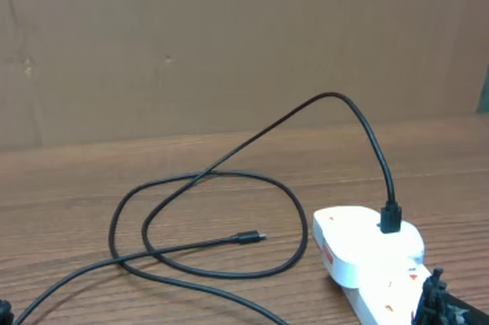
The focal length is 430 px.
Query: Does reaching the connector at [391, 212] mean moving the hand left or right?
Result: right
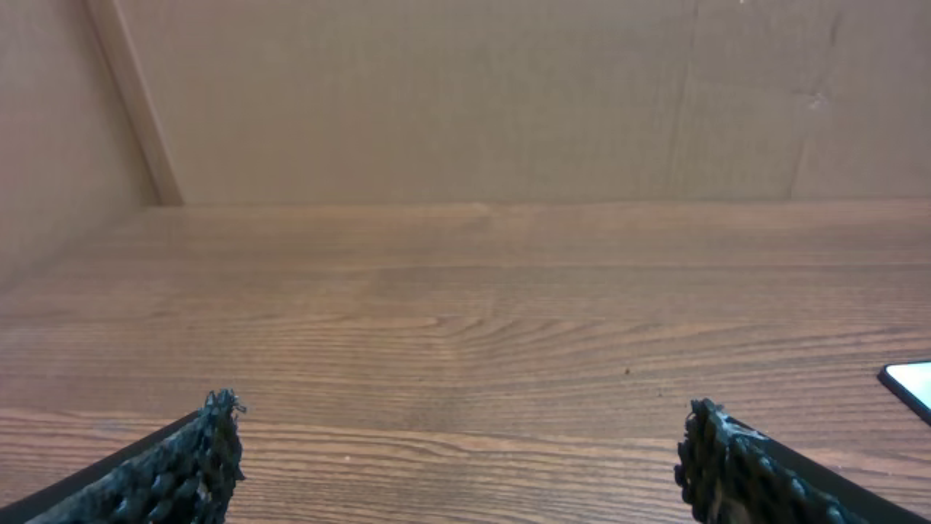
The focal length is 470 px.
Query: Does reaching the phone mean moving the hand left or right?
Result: right
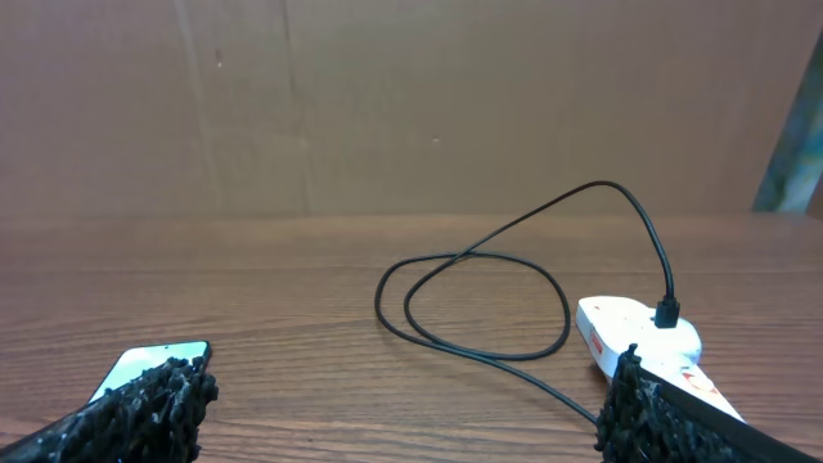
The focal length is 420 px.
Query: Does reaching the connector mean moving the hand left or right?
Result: right
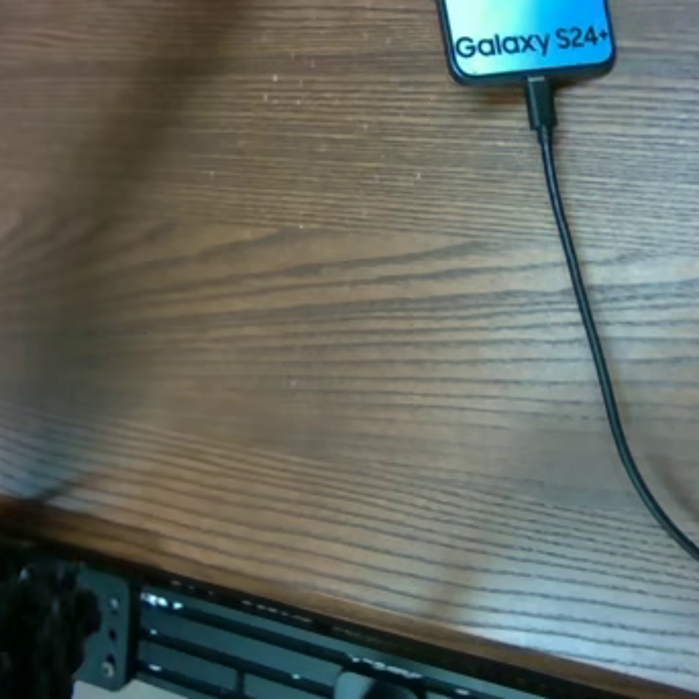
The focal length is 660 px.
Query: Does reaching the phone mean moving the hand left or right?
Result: right
